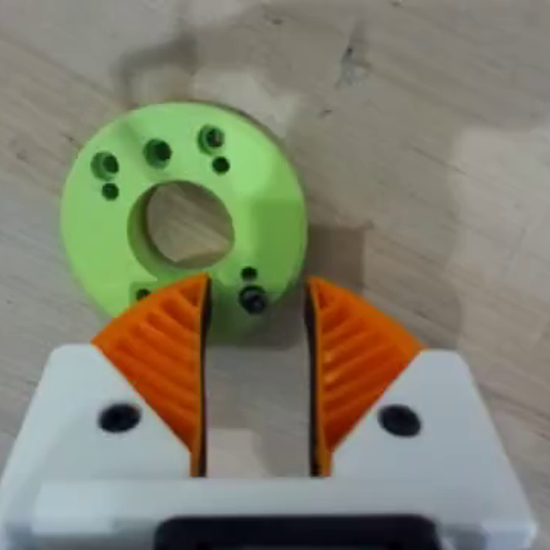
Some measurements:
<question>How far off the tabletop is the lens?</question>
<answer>0.213 metres</answer>
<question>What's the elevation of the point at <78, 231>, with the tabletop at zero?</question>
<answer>0.019 metres</answer>
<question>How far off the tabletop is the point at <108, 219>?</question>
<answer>0.019 metres</answer>
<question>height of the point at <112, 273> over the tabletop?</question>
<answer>0.019 metres</answer>
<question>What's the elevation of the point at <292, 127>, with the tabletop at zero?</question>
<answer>0.000 metres</answer>
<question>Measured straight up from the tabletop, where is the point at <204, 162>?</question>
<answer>0.020 metres</answer>
